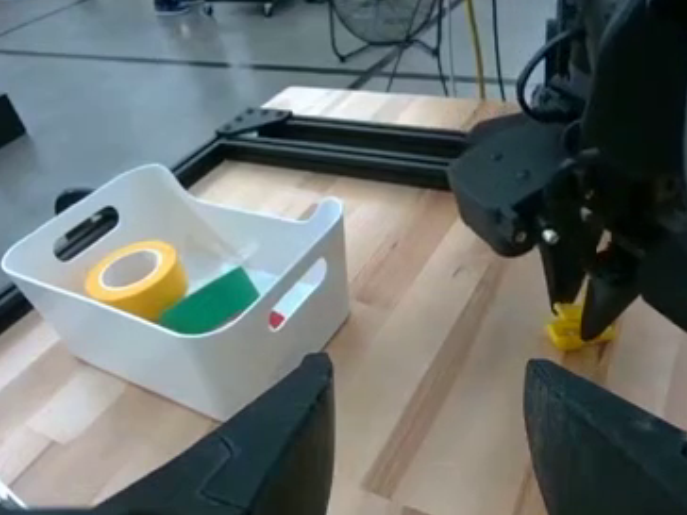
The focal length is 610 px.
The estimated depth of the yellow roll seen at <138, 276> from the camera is 42.2 centimeters.
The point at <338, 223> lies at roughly 37.4 centimeters from the camera.
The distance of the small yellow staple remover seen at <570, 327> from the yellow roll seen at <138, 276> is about 28.4 centimeters.
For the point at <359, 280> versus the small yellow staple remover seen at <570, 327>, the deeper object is the point at <359, 280>.
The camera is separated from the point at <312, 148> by 59.3 centimeters.
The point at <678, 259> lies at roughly 24.4 centimeters from the camera.
